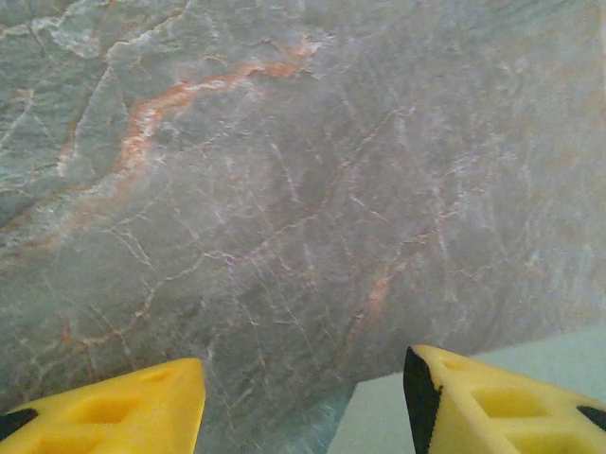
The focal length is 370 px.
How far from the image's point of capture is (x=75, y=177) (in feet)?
0.29

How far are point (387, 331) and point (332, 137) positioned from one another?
0.292ft

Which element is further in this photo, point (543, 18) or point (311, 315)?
point (543, 18)

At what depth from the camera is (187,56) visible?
109mm

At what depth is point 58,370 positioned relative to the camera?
0.09 m

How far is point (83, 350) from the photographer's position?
0.09 m

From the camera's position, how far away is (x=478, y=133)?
9.37 inches

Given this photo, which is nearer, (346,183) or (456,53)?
(346,183)

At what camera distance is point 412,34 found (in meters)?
0.19

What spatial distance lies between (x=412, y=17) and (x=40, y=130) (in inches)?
7.10

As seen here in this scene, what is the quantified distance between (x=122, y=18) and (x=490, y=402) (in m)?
0.12

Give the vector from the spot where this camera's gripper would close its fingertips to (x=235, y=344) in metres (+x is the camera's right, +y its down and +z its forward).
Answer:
(-0.021, 0.002, 0.022)

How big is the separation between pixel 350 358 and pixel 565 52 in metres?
0.42

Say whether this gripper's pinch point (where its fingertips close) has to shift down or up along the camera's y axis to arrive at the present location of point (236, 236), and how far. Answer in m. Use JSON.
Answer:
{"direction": "up", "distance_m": 0.032}

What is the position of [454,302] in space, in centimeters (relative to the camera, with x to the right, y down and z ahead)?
(8.8, 4.2, 21.0)

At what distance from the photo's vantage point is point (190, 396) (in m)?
0.09

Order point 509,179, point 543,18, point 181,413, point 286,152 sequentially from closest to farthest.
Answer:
1. point 181,413
2. point 286,152
3. point 509,179
4. point 543,18

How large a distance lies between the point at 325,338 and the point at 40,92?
4.57 inches

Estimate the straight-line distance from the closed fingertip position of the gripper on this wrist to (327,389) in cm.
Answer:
5.6

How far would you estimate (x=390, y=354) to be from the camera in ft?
0.55

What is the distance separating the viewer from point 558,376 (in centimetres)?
33.1

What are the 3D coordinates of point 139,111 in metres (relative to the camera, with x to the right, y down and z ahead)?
(-0.042, -0.031, 0.099)

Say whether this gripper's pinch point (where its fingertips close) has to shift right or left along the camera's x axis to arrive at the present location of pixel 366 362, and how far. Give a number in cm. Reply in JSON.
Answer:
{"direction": "right", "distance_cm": 2.8}

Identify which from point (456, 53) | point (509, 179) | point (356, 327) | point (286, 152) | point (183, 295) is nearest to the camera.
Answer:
point (183, 295)

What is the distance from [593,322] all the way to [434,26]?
40.8 centimetres

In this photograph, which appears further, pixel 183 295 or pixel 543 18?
pixel 543 18

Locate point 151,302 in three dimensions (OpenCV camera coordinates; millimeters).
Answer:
(-40, 20, 99)
